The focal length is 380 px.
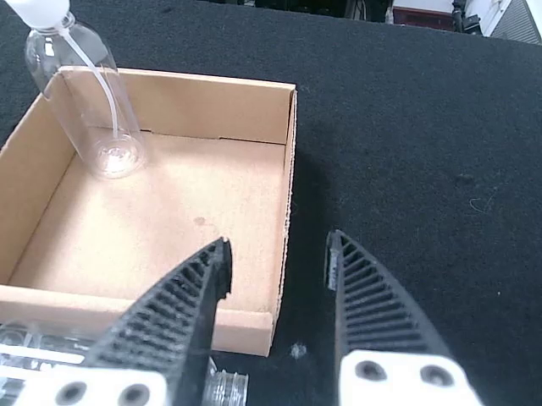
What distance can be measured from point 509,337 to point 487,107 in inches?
6.76

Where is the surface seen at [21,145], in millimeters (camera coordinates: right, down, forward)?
(-131, -28, 206)

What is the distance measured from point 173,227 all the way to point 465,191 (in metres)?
0.181

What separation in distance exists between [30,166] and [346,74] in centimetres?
23.1

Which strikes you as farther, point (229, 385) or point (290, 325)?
point (290, 325)

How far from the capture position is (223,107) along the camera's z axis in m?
0.236

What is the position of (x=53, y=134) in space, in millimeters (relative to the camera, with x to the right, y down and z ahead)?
(-126, -38, 229)

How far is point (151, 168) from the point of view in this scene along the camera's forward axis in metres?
0.246

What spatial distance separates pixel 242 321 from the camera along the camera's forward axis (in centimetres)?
14.9

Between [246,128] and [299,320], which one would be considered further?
[246,128]

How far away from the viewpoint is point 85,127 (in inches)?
8.32

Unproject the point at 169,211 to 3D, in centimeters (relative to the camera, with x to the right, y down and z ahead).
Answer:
(-5.8, 0.8, 22.8)

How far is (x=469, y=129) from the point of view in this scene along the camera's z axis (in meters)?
0.272

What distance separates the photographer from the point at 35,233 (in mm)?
219

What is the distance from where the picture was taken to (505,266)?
0.696ft

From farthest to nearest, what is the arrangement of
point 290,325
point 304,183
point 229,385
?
point 304,183 → point 290,325 → point 229,385

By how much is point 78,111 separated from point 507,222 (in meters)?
0.250

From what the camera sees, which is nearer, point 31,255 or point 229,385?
point 229,385

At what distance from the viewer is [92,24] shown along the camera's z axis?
0.341 metres

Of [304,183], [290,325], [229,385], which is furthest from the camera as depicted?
[304,183]

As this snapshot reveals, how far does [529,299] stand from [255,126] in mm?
181

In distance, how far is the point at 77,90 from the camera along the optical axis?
19.4 cm

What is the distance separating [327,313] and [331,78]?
0.188 m
